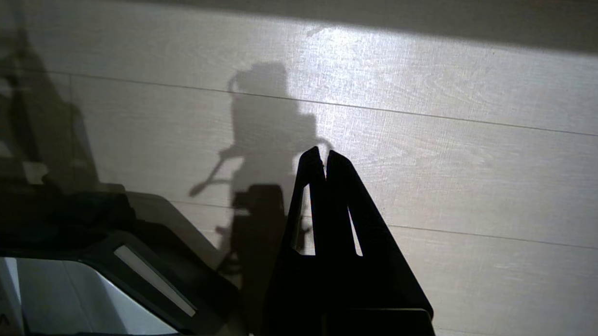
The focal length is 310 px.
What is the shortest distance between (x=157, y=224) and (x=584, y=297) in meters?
0.777

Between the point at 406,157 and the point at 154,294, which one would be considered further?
the point at 406,157

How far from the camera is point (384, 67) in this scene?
1.605 ft

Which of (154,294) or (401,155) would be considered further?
(401,155)

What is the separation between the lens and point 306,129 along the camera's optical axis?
511mm

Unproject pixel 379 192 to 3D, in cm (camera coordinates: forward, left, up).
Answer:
(52.8, -13.6, -4.2)

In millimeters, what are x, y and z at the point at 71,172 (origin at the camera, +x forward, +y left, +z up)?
(535, 390, -7)

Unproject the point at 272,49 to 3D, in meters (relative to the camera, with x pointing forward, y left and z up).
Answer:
(0.489, 0.042, 0.185)

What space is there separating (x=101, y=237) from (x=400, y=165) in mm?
431

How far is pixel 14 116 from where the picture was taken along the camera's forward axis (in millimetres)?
518

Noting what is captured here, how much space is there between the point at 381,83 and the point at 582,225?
0.427m

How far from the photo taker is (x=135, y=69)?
49.9 centimetres

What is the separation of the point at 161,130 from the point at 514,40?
57.6 centimetres

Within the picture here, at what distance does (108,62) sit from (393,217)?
53.2cm

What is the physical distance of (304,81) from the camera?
497 millimetres

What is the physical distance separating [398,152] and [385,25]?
0.646ft

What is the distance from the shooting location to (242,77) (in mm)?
498

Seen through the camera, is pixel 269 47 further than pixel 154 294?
Yes

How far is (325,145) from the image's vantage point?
516mm

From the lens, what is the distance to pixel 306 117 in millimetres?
508

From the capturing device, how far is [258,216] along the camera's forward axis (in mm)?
543
